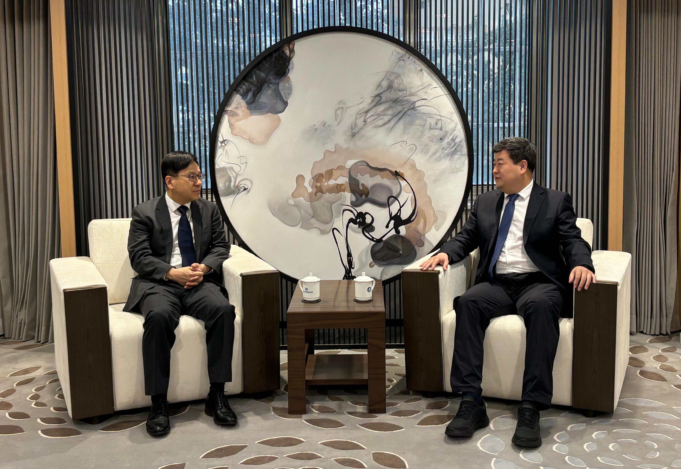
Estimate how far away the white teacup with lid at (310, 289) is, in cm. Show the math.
Opposite edges: (309, 272), (309, 302)
Physical size ≈ 13.6 cm
Size in the image = 302 - 272 = 30 px
Focal length ≈ 570 px
Depth = focal length × physical size / size in the image = 570 × 13.6 / 30 = 258.4 cm
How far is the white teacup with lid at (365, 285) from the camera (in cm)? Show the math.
Opposite edges: (364, 271), (364, 301)
Physical size ≈ 13.6 cm
Size in the image = 301 - 271 = 30 px
Depth = focal length × physical size / size in the image = 570 × 13.6 / 30 = 258.4 cm
